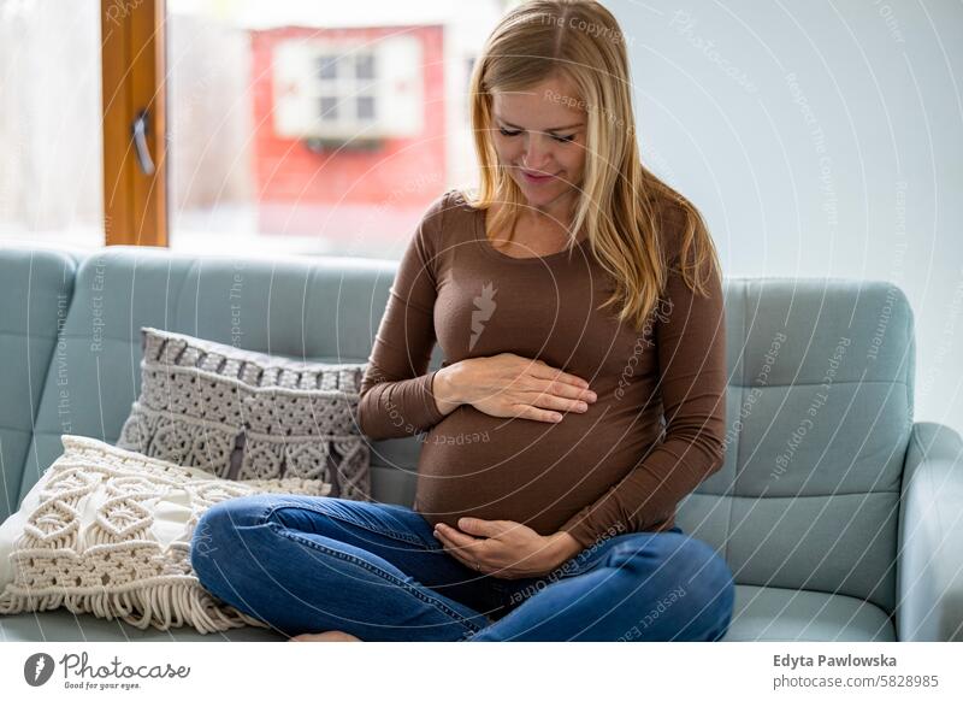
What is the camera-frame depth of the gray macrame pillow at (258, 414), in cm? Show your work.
Opposite edges: (122, 425), (370, 469)
Actual size parallel to the image plane ≈ 31.4 cm
Size in the image = √((370 − 122)² + (469 − 425)²) = 252 px
Focal length ≈ 2430 px
Distance from the camera = focal length × actual size / size in the image = 2430 × 31.4 / 252 = 302.8 cm
